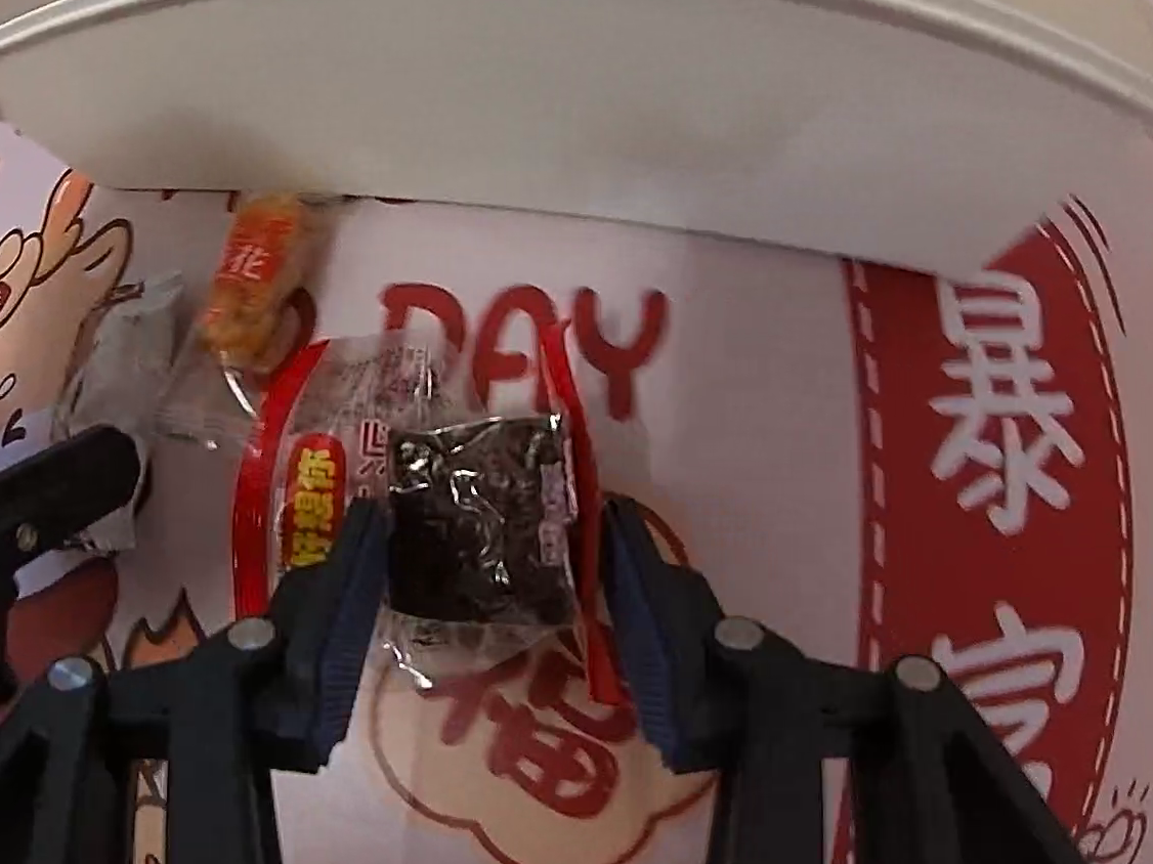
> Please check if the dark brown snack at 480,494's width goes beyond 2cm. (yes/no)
yes
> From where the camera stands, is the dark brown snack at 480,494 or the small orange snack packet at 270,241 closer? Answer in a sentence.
Of the two, the dark brown snack at 480,494 and the small orange snack packet at 270,241, the one nearest the camera is the dark brown snack.
